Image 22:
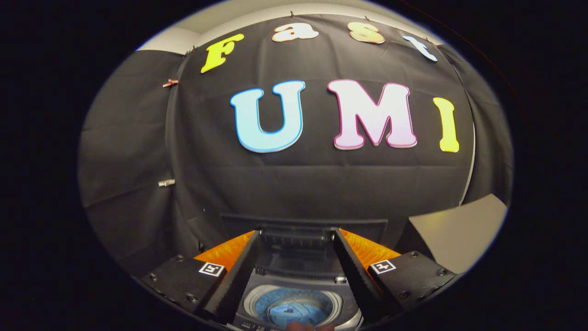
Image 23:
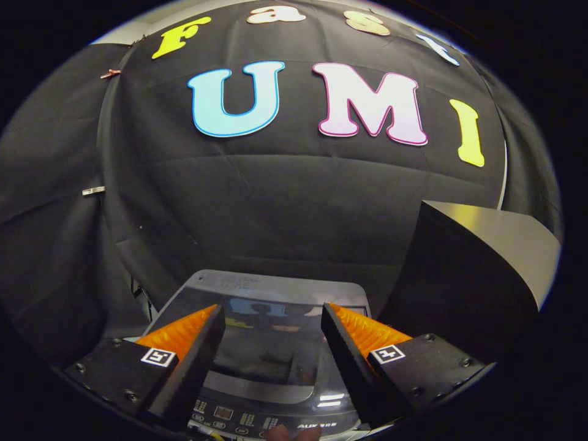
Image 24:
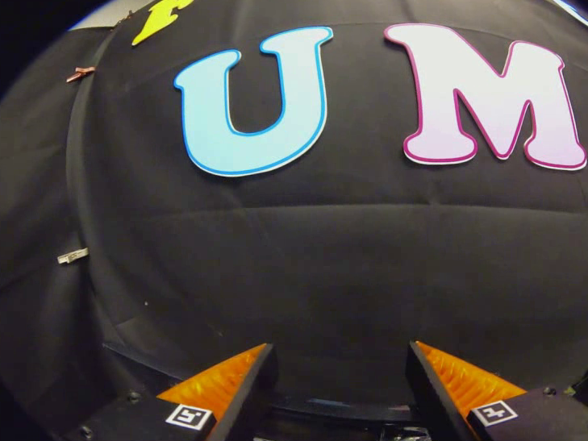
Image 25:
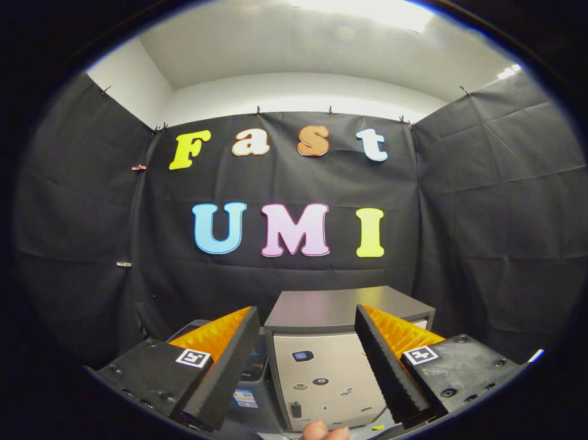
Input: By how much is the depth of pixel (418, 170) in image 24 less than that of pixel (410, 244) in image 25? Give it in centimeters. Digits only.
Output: 63.5
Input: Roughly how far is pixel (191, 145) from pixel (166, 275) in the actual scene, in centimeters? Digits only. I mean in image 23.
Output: 69.9
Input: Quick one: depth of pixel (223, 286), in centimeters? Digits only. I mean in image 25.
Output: 97.9
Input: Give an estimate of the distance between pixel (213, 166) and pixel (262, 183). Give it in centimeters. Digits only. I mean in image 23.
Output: 16.8
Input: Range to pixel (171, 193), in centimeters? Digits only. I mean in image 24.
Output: 52.0
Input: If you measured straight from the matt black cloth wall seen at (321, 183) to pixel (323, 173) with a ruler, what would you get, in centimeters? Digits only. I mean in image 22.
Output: 5.1
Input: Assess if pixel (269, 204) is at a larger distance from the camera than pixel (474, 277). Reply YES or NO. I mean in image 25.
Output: YES.
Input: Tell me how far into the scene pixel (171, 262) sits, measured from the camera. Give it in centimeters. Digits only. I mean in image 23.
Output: 74.0
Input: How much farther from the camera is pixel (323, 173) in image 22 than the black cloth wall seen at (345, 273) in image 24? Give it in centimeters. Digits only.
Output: 12.8
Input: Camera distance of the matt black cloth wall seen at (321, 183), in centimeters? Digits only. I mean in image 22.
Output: 57.8
